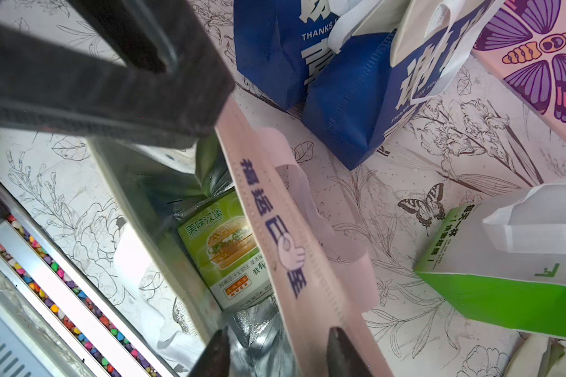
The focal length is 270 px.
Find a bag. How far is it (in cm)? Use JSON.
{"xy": [562, 274], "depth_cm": 22.3}
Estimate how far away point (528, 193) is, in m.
0.273
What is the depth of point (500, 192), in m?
0.460
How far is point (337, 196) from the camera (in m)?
0.416
